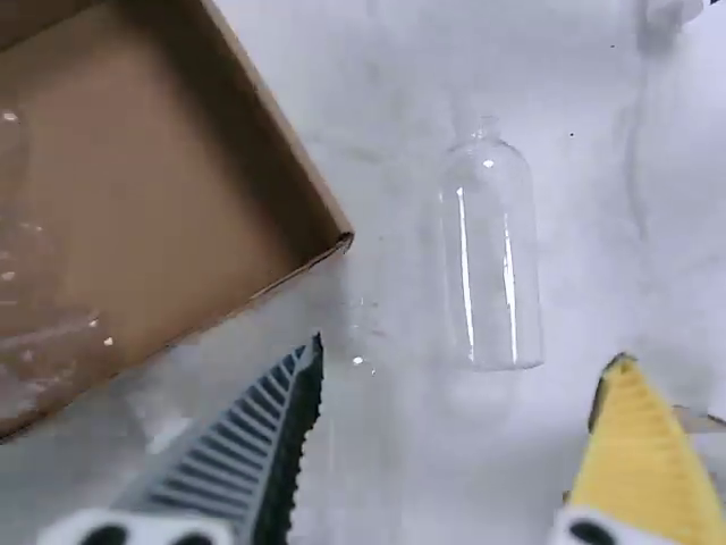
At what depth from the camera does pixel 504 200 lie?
0.257m

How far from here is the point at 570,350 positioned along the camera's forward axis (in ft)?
0.816

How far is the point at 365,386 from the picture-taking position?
24.0 centimetres

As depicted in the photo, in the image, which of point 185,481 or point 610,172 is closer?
point 185,481

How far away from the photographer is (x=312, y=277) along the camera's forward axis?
24.5 cm

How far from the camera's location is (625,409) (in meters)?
0.101

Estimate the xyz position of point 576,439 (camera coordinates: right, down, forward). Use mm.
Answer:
(100, 79, 243)

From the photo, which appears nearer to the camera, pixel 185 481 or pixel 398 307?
pixel 185 481

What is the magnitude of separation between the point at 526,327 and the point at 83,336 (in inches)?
8.07

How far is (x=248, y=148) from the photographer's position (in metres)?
0.249

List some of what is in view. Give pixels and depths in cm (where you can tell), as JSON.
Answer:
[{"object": "clear bottle", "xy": [489, 260]}, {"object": "cardboard box", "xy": [170, 194], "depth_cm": 24.6}]

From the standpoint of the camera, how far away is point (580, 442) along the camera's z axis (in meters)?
0.243

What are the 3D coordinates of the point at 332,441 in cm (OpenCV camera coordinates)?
(-1.4, 7.7, 23.5)

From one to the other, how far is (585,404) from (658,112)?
157 mm

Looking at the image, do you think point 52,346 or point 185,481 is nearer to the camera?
point 185,481

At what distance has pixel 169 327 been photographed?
234 millimetres

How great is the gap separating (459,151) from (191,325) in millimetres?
155

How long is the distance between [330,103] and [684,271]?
0.647ft
